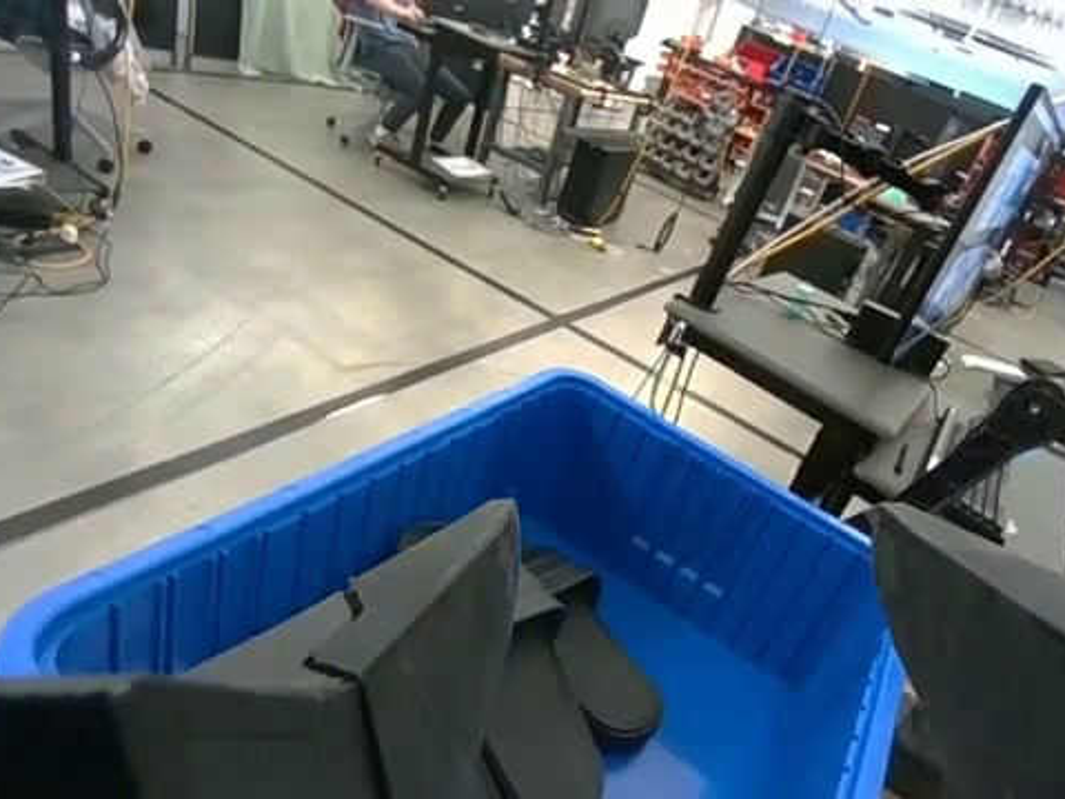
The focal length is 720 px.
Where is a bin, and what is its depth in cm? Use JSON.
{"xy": [744, 611], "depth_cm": 77.2}
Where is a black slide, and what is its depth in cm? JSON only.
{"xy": [611, 686], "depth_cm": 61.0}
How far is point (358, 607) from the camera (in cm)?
7.1
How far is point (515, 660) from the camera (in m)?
0.574
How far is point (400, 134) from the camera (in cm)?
455.4
